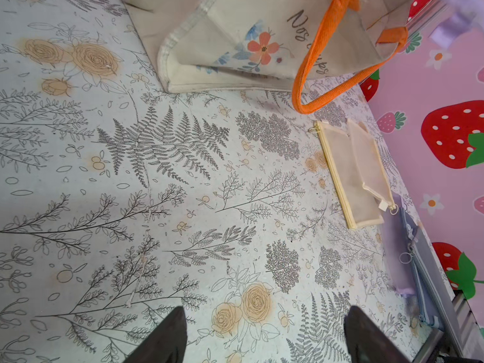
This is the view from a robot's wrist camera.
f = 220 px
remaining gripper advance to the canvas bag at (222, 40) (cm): 24.0
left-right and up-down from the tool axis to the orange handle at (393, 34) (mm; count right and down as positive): [170, -134]
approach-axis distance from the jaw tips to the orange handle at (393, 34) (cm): 29.2
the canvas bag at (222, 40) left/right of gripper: left
